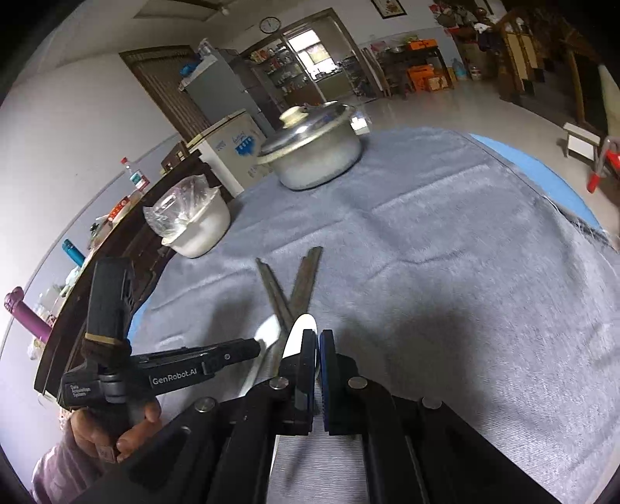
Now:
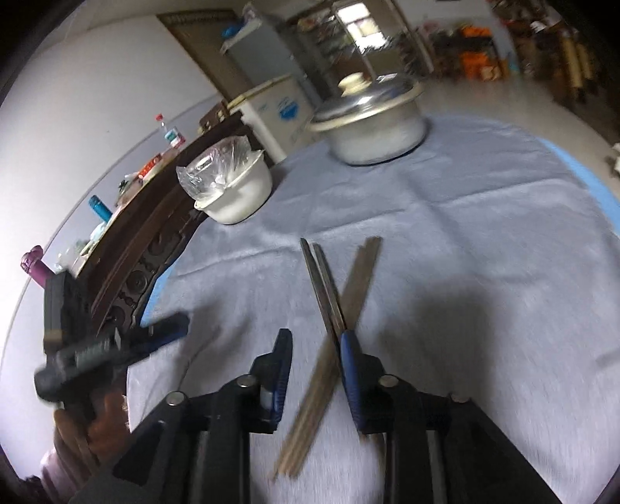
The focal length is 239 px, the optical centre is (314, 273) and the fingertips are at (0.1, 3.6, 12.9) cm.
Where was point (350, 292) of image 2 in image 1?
[296, 296]
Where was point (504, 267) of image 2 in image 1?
[430, 250]
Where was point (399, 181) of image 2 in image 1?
[337, 197]
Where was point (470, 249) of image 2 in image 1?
[398, 241]
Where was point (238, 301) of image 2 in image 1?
[206, 323]
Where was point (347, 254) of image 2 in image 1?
[294, 266]
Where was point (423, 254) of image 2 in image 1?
[357, 253]
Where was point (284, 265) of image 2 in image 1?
[244, 284]
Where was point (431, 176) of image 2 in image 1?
[364, 188]
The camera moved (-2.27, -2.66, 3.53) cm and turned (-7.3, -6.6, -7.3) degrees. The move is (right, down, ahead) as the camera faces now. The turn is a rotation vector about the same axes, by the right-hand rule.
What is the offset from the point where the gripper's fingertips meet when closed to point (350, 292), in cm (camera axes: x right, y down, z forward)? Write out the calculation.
In image 1: (296, 296)
Lens distortion: small
Without the rotation = (296, 296) rotated by (7.3, 6.6, 7.3) degrees = (323, 265)
Disparity in x = 323 - 350 = -27 px
Pixels from centre = 323 - 314 = 9 px
Depth = (focal length × move right - pixels from centre × move ahead) / disparity = (239 × (-2.27) - 9 × 3.53) / (-27) = (-542.53 - 31.77) / (-27) = -574.3 / (-27) = 21.3 cm
Right of the camera = (x - centre x) × depth / focal length = (350 - 314) × 21.3 / 239 = 3.2 cm
Down from the camera = (y - centre y) × depth / focal length = (292 - 273) × 21.3 / 239 = 1.7 cm
From the fingertips = (right, down, depth) - fingertips = (3.2, 1.7, 21.3) - (0.1, 3.6, 12.9) = (3.1, -1.9, 8.4) cm
If I closed now, would that point be between the fingertips? no
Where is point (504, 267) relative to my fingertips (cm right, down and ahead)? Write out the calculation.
In image 1: (430, 250)
Lens distortion: significant, but it mostly cancels in the depth
Without the rotation = (430, 250) rotated by (7.3, 6.6, 7.3) degrees = (473, 234)
Disparity in y = 234 - 267 = -33 px
Pixels from centre = 234 - 273 = -39 px
Depth = (focal length × move down - pixels from centre × move ahead) / disparity = (239 × (-2.66) - (-39) × 3.53) / (-33) = (-635.74 - (-137.67)) / (-33) = -498.07 / (-33) = 15.1 cm
Right of the camera ≈ 15.8 cm
Down from the camera ≈ -0.5 cm
From the fingertips = (right, down, depth) - fingertips = (15.8, -0.5, 15.1) - (0.1, 3.6, 12.9) = (15.7, -4.1, 2.2) cm
If I closed now, would that point be between the fingertips? no
